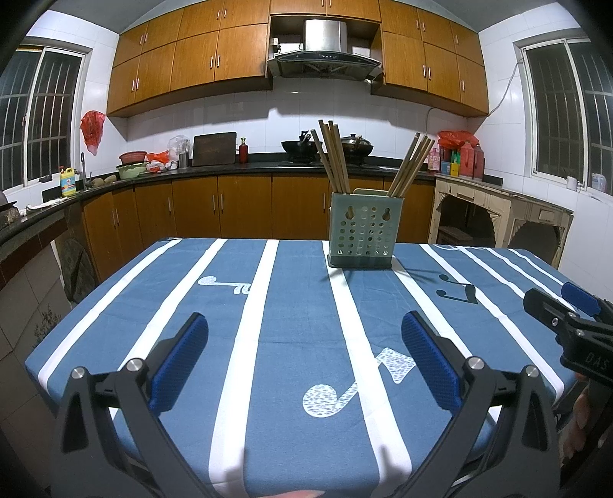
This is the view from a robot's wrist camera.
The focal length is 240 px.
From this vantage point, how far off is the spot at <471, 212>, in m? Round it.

1.57 m

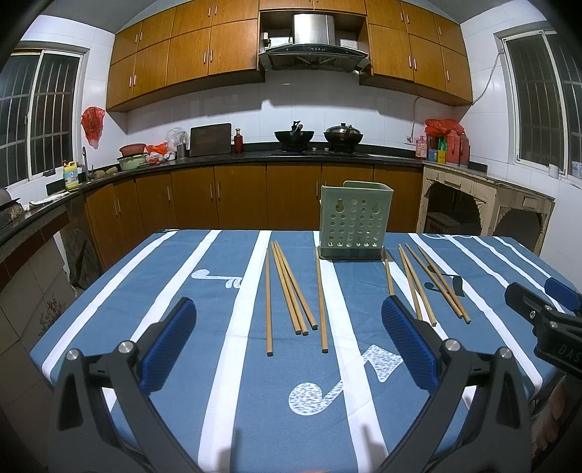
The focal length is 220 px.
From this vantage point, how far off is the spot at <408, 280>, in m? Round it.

0.35 m

